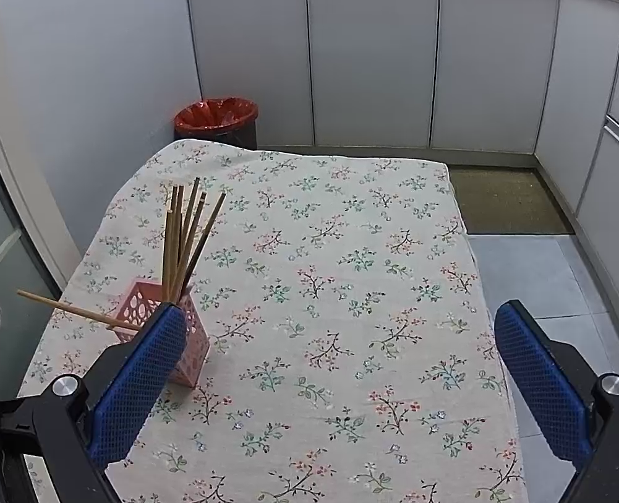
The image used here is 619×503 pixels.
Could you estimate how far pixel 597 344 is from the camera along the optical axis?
0.691 m

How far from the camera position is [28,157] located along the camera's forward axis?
43.2 centimetres

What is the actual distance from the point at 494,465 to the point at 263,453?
0.227 metres

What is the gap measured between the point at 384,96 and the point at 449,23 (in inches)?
12.69

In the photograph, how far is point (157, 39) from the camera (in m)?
0.900

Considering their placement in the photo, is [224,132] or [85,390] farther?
[224,132]

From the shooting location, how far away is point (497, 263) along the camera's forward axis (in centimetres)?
93.2

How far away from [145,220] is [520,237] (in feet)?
3.208

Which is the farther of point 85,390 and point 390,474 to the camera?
point 390,474

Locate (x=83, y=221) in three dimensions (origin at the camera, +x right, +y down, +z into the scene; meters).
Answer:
(-0.504, -0.049, 0.738)

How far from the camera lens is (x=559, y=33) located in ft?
2.766

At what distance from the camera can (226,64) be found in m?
1.139

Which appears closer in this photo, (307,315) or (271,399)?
(271,399)

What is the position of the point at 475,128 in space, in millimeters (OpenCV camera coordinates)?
(565, -408, 1161)

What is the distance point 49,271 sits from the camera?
1.645 feet

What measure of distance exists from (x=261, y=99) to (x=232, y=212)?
71.5 centimetres

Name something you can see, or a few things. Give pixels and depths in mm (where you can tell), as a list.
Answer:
- holder [193,344]
- brown mat [506,202]: 1124 mm

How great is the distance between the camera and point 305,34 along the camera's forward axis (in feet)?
3.413
